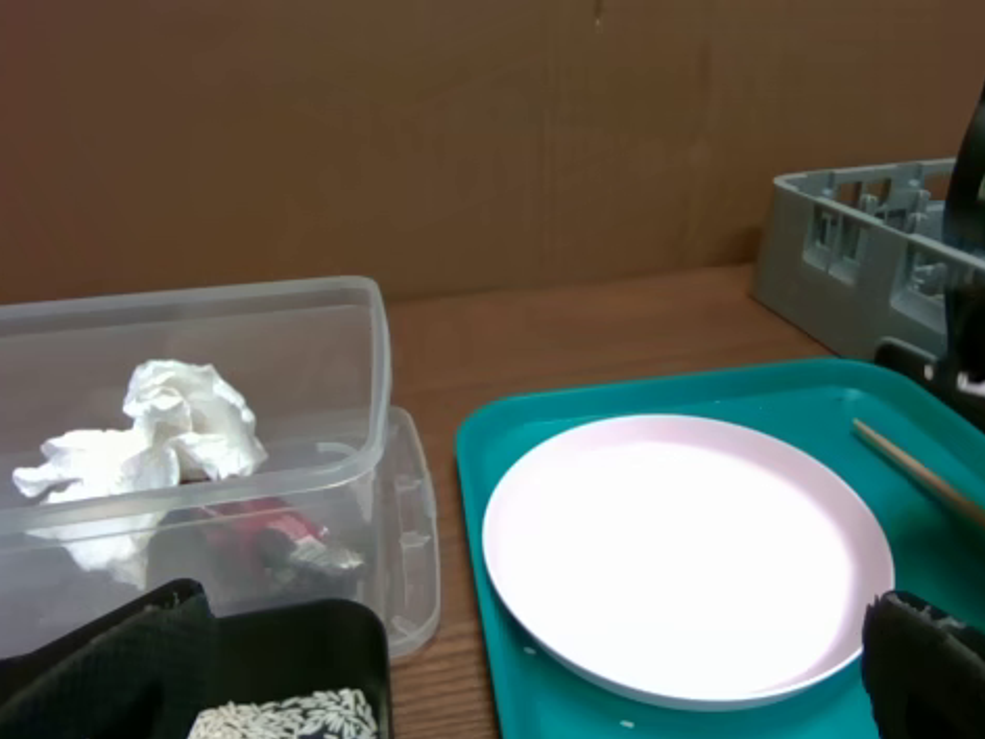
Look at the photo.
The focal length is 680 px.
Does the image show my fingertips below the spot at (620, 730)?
No.
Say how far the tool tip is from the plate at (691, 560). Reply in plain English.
It measures 247 mm.
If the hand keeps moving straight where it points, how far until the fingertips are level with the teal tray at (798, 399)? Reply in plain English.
331 mm or so.
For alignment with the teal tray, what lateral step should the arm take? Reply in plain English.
Estimate: 171 mm right.
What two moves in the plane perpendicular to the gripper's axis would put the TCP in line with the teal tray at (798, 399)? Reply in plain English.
It's 171 mm right and 141 mm down.
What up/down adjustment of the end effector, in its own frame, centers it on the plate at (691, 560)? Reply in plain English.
Move the gripper 149 mm down.
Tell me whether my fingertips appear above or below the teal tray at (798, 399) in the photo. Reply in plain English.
In the photo, the fingertips are below the teal tray at (798, 399).
